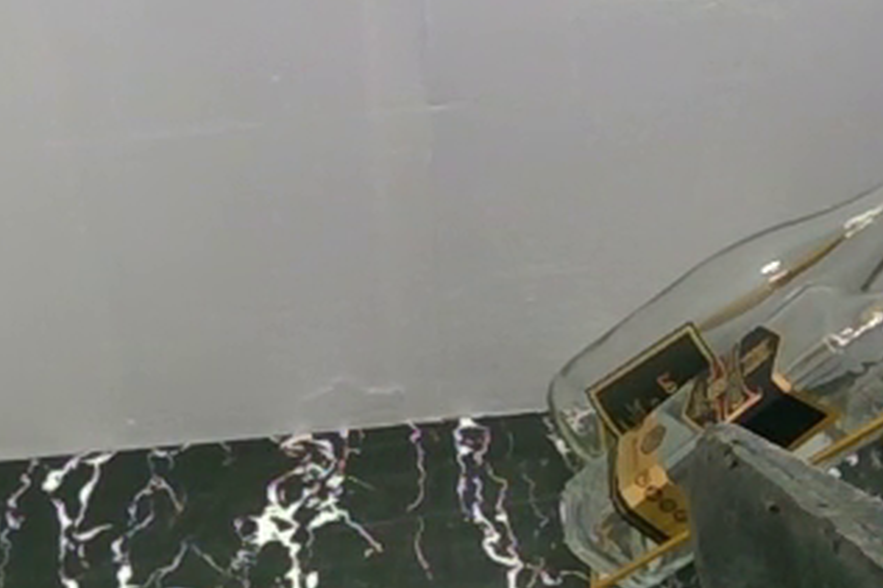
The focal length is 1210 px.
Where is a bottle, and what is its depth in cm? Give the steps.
Location: (823, 372)
Edge pixels: (756, 324), (829, 443)
Span in pixels = √((829 - 756)² + (443 - 324)²) = 140 px
True span ≈ 7.1 cm
Depth = focal length × true span / span in pixels = 1210 × 7.1 / 140 = 61.4 cm
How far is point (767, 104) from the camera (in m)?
0.73
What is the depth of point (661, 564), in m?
0.66
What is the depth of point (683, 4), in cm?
70.0
